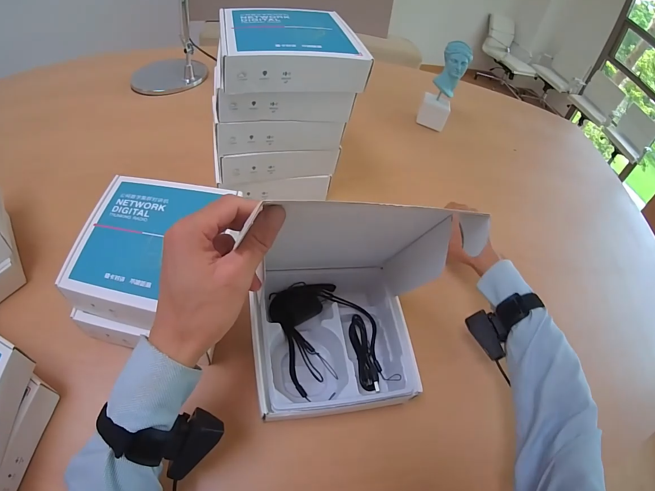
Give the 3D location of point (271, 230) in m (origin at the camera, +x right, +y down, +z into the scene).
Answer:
(-0.040, -0.011, 0.246)

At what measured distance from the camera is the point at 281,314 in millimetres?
427

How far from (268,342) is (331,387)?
0.306ft

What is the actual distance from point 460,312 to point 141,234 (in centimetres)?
43.5

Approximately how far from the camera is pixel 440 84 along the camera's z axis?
2.364 feet

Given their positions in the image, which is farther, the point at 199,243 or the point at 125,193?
the point at 125,193

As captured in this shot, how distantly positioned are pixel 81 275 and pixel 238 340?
196 mm

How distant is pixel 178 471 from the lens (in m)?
0.235

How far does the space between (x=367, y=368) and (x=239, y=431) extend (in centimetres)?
16.8

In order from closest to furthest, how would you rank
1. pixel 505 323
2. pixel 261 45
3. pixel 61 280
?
pixel 61 280
pixel 261 45
pixel 505 323

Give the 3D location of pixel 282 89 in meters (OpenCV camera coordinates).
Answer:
(-0.051, -0.186, 0.382)

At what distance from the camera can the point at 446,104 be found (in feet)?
2.494

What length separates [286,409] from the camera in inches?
12.61

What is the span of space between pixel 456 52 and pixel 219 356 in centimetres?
73.1

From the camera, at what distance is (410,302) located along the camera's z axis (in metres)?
0.466

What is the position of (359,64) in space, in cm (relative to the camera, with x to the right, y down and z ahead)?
(4.1, -21.8, 37.8)

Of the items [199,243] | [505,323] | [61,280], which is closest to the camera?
[199,243]

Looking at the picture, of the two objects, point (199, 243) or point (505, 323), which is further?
point (505, 323)

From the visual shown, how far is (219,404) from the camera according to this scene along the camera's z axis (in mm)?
346

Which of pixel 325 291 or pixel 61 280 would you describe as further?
pixel 325 291

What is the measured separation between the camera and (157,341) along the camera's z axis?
0.213 metres

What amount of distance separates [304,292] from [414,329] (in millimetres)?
156

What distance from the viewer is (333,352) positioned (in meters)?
0.397
